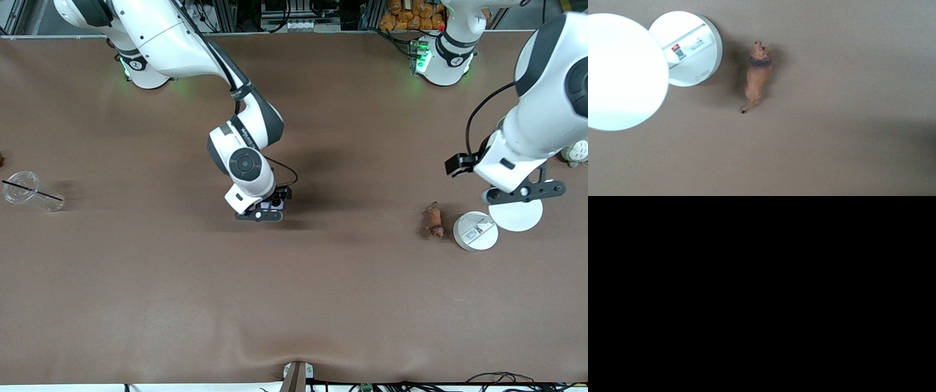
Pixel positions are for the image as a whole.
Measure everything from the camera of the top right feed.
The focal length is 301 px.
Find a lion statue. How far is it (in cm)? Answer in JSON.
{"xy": [756, 74], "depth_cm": 44.2}
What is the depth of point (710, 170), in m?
0.568
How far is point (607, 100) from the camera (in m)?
0.304
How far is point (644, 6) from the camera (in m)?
0.492
